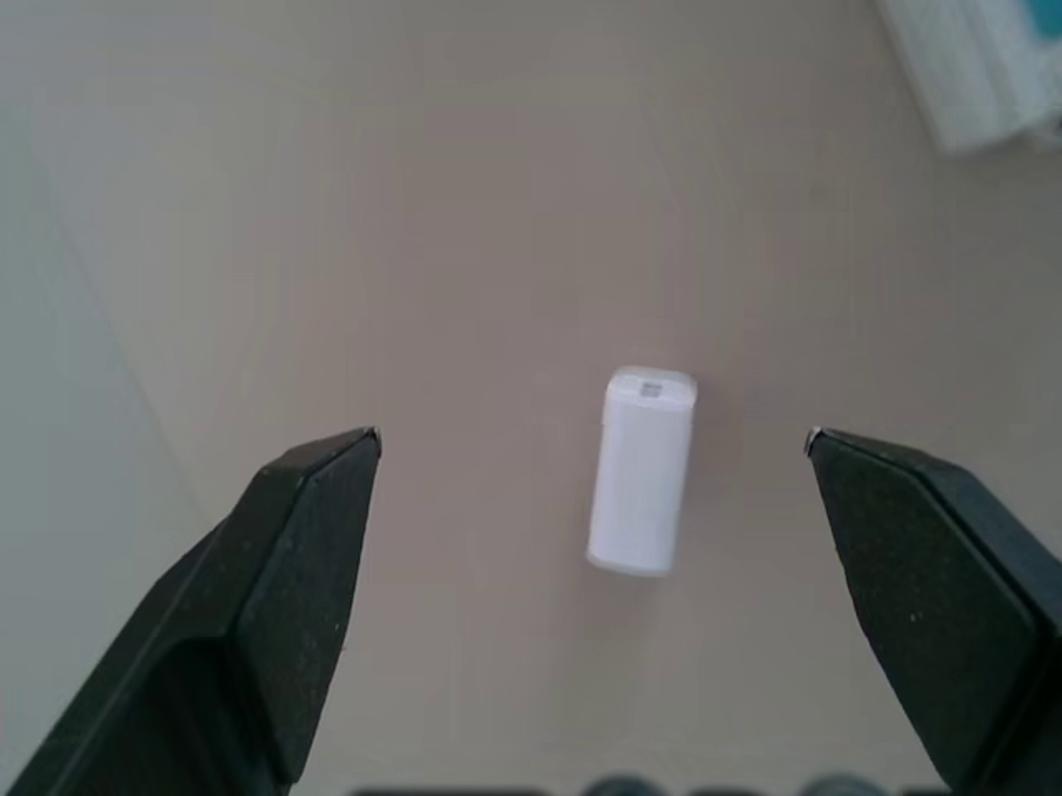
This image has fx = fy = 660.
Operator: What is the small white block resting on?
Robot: It is resting on a plain, flat brownish-grey surface.
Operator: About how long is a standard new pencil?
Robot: A standard new pencil is about 19 centimetres long.
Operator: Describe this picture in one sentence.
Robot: A small white rectangular object with rounded edges lies on a plain brownish-grey surface between two dark gripper fingers, with part of a blurry white and teal item in the top right corner.
Operator: The white charger seen at x=644, y=471 less wide than 2 inches? True or false?
Robot: True.
